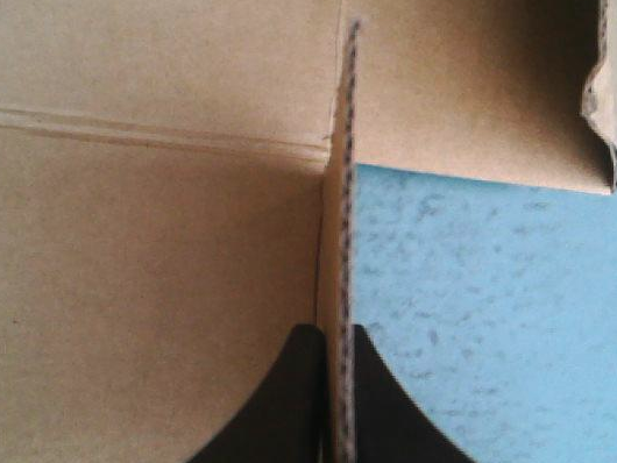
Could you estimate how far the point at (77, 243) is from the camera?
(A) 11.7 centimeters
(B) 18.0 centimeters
(B) 18.0 centimeters
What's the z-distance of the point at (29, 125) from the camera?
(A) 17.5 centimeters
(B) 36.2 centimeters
(A) 17.5 centimeters
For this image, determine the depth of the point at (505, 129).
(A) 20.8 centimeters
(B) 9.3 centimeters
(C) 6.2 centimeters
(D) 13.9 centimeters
(A) 20.8 centimeters
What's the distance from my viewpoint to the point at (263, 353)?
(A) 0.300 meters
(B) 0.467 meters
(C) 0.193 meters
(C) 0.193 meters
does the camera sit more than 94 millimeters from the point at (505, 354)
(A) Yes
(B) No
(A) Yes
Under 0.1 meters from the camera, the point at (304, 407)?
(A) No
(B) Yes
(B) Yes
